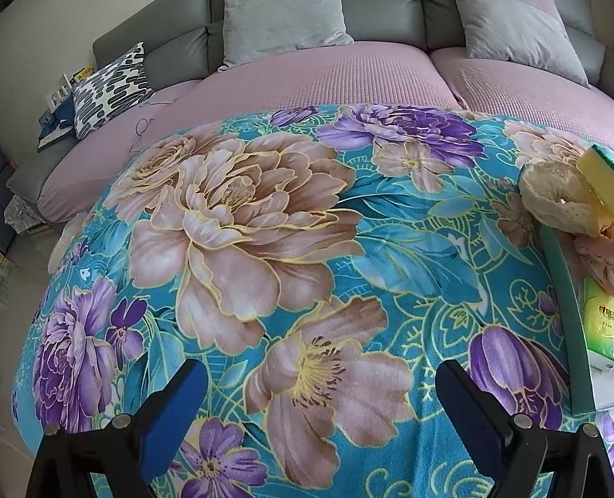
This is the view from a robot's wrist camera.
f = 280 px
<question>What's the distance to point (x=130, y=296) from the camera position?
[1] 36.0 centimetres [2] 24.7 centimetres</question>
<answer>[2] 24.7 centimetres</answer>
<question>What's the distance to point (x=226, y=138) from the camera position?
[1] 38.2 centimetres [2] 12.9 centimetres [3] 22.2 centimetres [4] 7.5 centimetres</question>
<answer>[1] 38.2 centimetres</answer>
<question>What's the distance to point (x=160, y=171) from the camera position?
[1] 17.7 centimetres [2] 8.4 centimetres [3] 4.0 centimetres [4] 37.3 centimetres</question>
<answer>[4] 37.3 centimetres</answer>
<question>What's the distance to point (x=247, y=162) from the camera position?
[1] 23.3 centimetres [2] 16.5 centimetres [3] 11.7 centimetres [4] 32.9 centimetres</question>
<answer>[4] 32.9 centimetres</answer>
